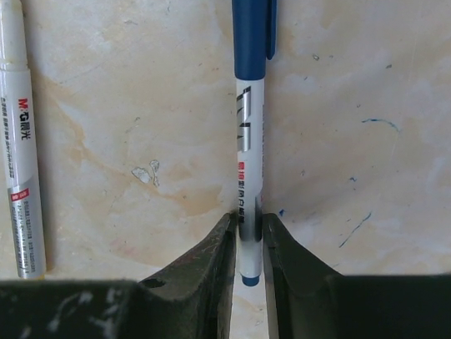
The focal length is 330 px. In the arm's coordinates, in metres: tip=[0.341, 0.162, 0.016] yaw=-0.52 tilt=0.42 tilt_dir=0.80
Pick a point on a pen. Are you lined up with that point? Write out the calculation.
Pen: at (11, 69)
Going straight down, the gripper lands at: (250, 215)
Gap right in the image ≈ -0.079 m
Gap up in the image ≈ 0.065 m
Image right, in the arm's axes = (cos(yaw), sin(yaw)) = (cos(-0.52), sin(-0.52)) = (0.868, -0.497)
Image up, in the arm's axes = (-sin(yaw), cos(yaw)) = (0.497, 0.868)
Move = gap right * image right + gap up * image up = -0.079 * (0.868, -0.497) + 0.065 * (0.497, 0.868) = (-0.036, 0.096) m
Target = tip + move = (0.341, 0.162) + (-0.036, 0.096) = (0.305, 0.258) m
Distance to move = sqrt((-0.036)^2 + 0.096^2) = 0.103 m
Lined up (within 0.02 m)? 0.103 >= 0.02, so no
